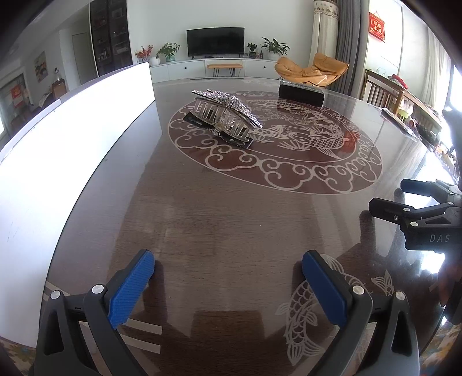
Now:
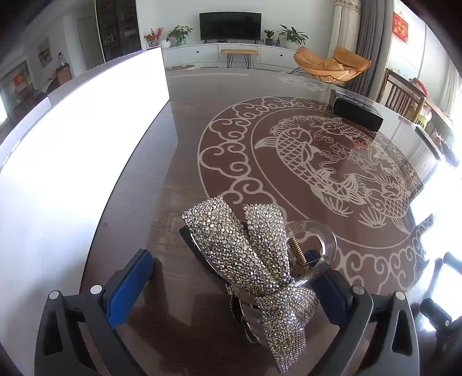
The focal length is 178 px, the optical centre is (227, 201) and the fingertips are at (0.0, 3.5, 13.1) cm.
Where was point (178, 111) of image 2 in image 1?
[159, 106]
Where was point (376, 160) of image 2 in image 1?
[311, 120]
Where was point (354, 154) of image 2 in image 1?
[287, 117]
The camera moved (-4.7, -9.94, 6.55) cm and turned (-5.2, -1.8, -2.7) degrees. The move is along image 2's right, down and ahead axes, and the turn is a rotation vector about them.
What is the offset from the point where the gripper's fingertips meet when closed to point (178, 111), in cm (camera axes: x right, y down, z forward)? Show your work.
In image 1: (159, 106)
Lens distortion: too large to triangulate
Depth ≈ 22.8 cm
Right of the camera ≈ -7.1 cm
Down from the camera ≈ -13.0 cm
Offset = (right, down, depth) − fingertips = (-7.1, -13.0, 22.8) − (0.0, 3.5, 13.1) = (-7.1, -16.5, 9.7) cm
Would the fingertips close on that exact spot? no
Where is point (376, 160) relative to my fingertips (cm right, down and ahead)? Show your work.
In image 1: (311, 120)
Lens distortion: too large to triangulate
Depth ≈ 17.7 cm
Right of the camera ≈ 20.8 cm
Down from the camera ≈ -5.6 cm
Offset = (right, down, depth) − fingertips = (20.8, -5.6, 17.7) − (0.0, 3.5, 13.1) = (20.8, -9.1, 4.6) cm
Would the fingertips close on that exact spot? no
